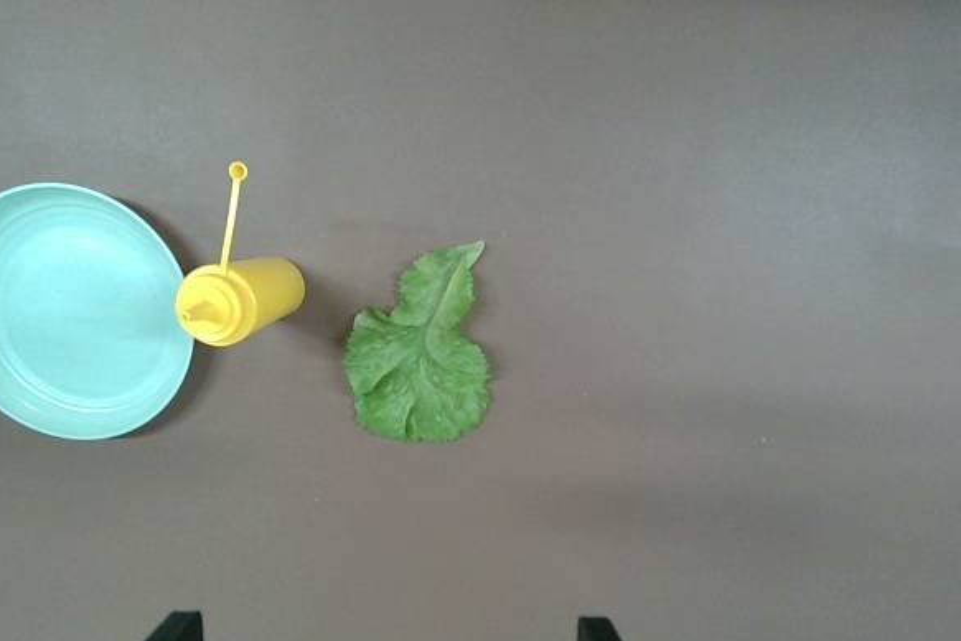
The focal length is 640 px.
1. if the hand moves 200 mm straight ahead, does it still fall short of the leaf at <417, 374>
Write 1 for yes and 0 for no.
1
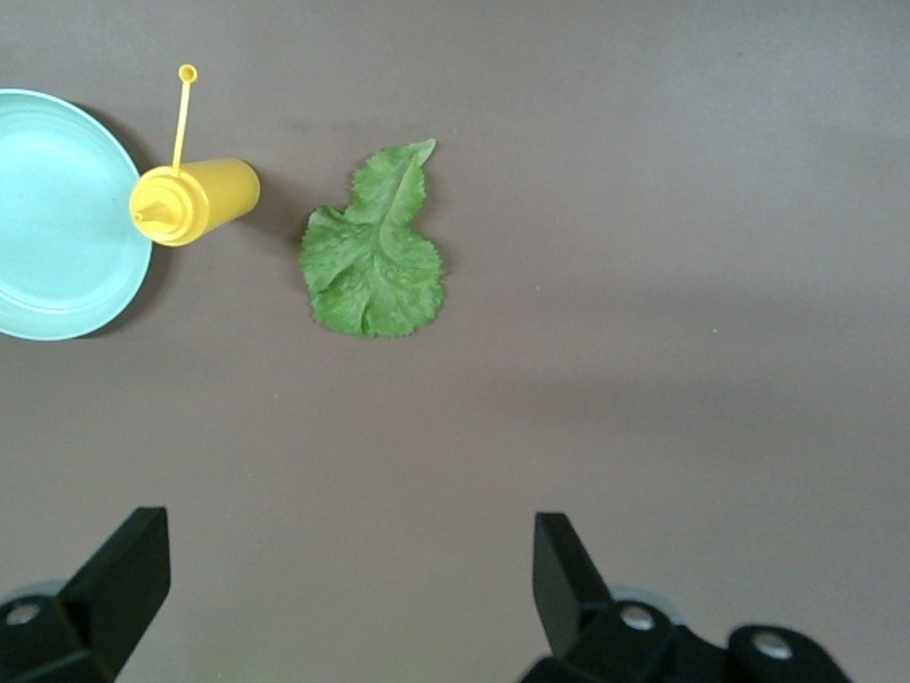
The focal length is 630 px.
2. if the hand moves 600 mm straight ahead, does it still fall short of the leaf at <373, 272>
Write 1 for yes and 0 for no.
0
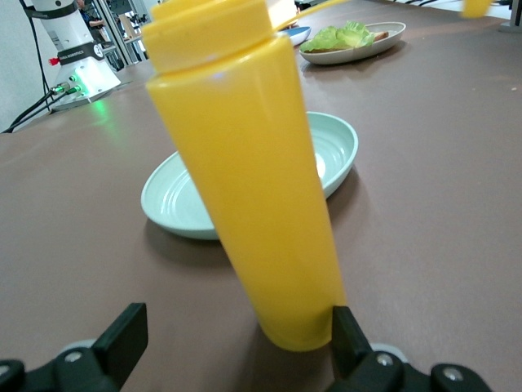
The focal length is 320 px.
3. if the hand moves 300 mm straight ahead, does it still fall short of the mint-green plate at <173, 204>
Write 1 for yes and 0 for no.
0
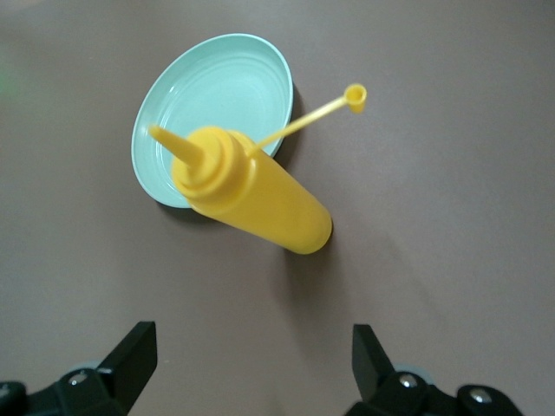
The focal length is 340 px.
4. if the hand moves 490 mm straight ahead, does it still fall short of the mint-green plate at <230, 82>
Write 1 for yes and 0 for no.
0
